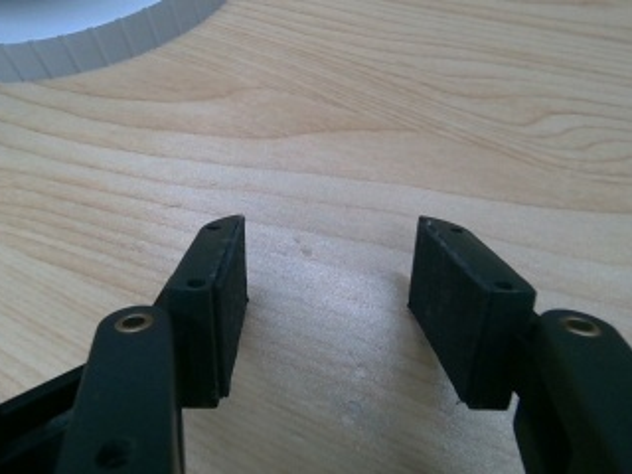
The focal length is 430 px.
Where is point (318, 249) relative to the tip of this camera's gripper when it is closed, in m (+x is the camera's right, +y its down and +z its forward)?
(-0.003, -0.003, 0.005)

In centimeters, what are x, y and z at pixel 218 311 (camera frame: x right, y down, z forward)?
(-1.6, 1.2, 7.1)

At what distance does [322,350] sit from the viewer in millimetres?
104

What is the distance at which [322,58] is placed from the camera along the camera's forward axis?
0.157 m

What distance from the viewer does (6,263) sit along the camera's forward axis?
114 mm

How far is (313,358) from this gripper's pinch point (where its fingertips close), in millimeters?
25

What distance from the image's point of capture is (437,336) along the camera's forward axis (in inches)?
3.51

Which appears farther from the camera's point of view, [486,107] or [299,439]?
[486,107]

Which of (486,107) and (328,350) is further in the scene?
(486,107)

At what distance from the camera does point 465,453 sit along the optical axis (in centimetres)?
9.3

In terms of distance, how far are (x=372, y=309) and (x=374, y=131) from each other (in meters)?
0.061

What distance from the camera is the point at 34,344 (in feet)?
0.339

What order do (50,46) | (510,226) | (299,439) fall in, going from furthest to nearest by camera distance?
(50,46) → (510,226) → (299,439)

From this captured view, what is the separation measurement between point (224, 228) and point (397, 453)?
6.1 centimetres

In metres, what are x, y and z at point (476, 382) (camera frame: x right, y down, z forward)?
(0.028, 0.025, 0.075)

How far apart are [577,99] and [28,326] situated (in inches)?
7.10

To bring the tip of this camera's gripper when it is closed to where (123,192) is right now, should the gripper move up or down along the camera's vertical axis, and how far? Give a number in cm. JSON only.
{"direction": "up", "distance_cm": 2.0}

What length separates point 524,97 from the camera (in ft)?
0.485

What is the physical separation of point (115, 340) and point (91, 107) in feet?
0.373

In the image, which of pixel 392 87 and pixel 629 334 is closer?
pixel 629 334

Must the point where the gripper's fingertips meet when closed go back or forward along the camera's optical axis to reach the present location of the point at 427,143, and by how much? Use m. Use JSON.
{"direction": "forward", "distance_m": 0.025}

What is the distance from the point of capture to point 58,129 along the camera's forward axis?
140 millimetres

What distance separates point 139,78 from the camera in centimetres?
15.2

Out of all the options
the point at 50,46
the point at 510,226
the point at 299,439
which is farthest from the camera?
the point at 50,46

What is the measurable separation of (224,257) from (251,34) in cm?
11.9

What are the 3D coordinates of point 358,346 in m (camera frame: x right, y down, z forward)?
(0.010, 0.027, 0.105)

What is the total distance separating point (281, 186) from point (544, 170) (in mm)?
79
